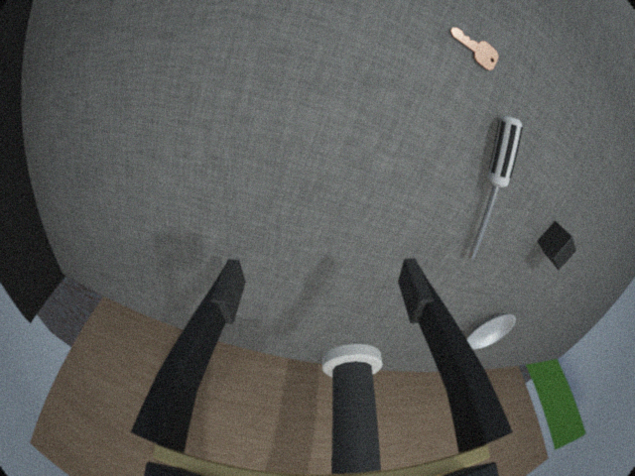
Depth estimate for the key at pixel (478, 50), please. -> Estimated at 11.0 centimetres.
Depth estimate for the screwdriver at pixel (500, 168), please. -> Estimated at 14.8 centimetres.
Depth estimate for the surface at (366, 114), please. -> Estimated at 15.2 centimetres.
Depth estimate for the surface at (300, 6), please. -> Estimated at 10.7 centimetres.
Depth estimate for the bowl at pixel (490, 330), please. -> Estimated at 30.2 centimetres.
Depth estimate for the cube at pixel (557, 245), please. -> Estimated at 17.7 centimetres.
